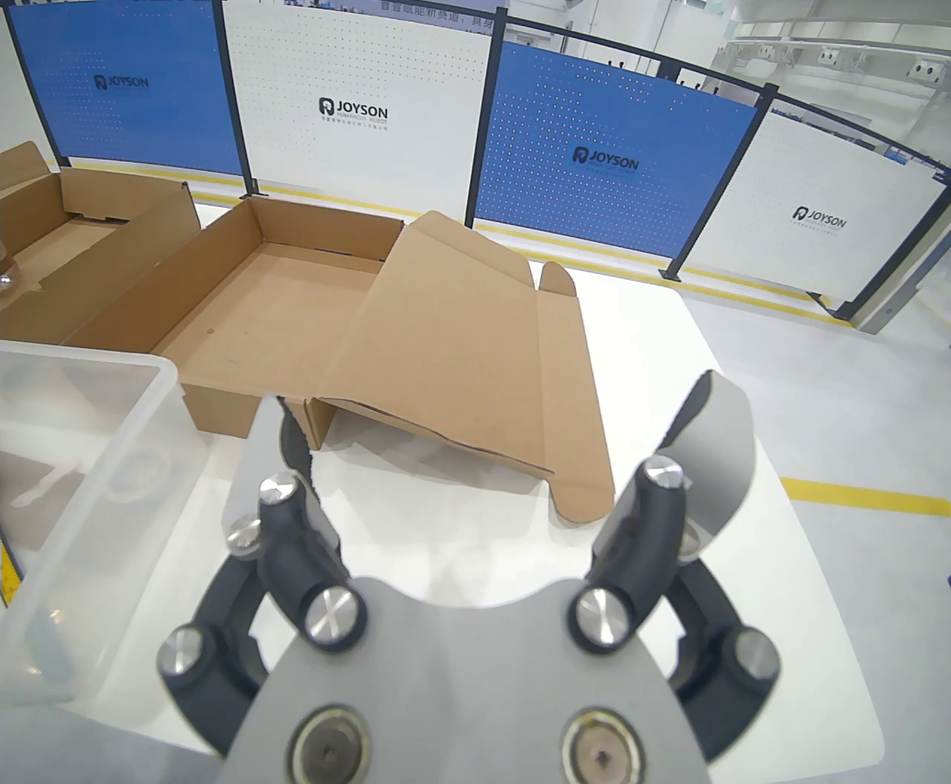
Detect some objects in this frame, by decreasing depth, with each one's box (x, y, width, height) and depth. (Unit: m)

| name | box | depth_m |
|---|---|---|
| white partition panel | [686, 113, 257, 187] | 2.063 |
| blue partition panel | [476, 43, 278, 214] | 2.018 |
| white partition panel | [224, 2, 266, 216] | 1.960 |
| open cardboard box | [68, 196, 546, 326] | 0.353 |

